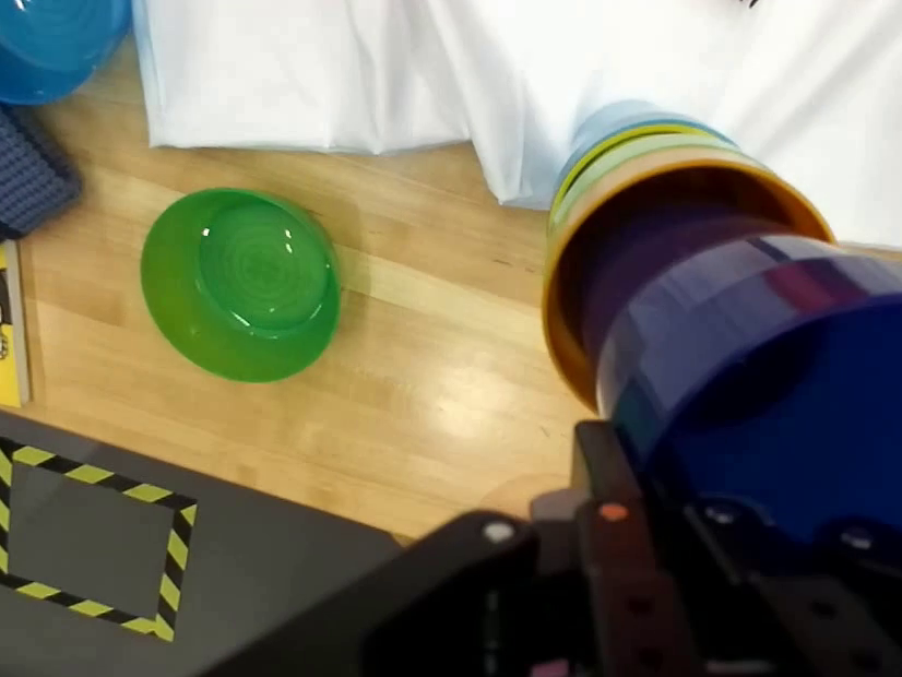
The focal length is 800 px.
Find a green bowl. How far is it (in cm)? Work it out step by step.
Position in the image: (240, 285)
Edges: (142, 285), (337, 285)
Apparent size = 337 - 142 = 195 px
Physical size ≈ 11.5 cm
Depth = focal length · physical size / apparent size = 800 · 11.5 / 195 = 47.2 cm
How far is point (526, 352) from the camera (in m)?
0.52
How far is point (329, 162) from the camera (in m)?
0.47
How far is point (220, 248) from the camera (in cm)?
50.4
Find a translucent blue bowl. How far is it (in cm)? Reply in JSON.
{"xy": [22, 50], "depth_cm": 46.1}
